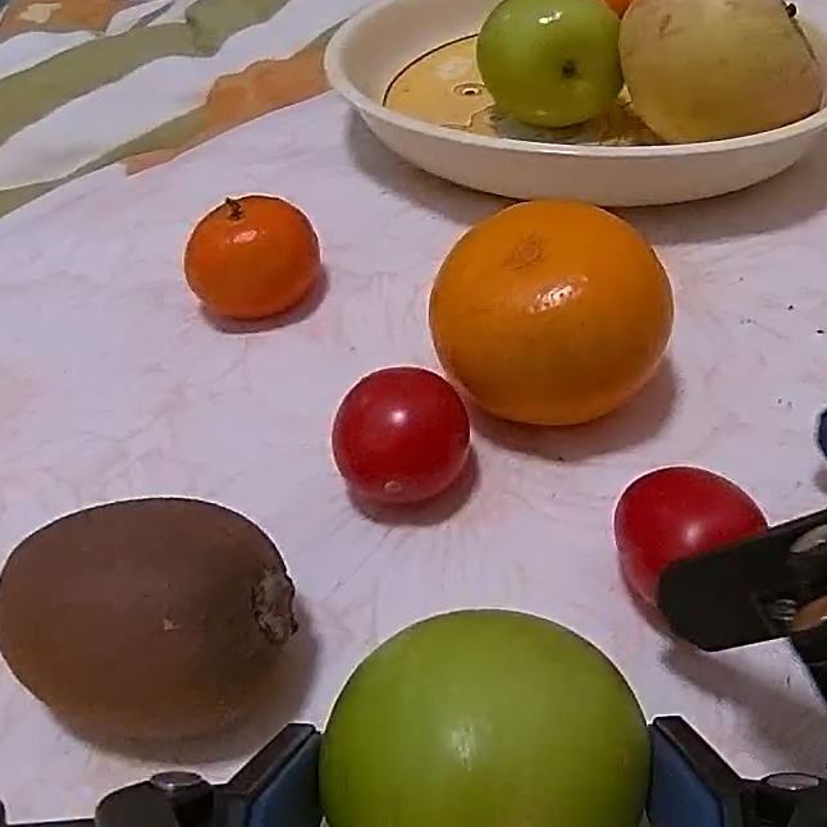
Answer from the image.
Of the green apple seen at x=548, y=56 or the kiwi, which would a right-moving sweep hit last?
the green apple
Suppose the yellowish apple seen at x=717, y=50 and the kiwi traded spots. Would the yellowish apple seen at x=717, y=50 then be nearer the camera than the kiwi?
yes
If this image were displayed normally, would the yellowish apple seen at x=717, y=50 show up on the left or right half?
right
Suppose you trimmed away the left half of the picture. Would most of the kiwi remain?
no
If the yellowish apple seen at x=717, y=50 were slid straight toward the green apple seen at x=548, y=56, would it move left or right across the image?
left
A robot reported the yellowish apple seen at x=717, y=50 as the less distant object compared with the kiwi. Was that report accurate?
no
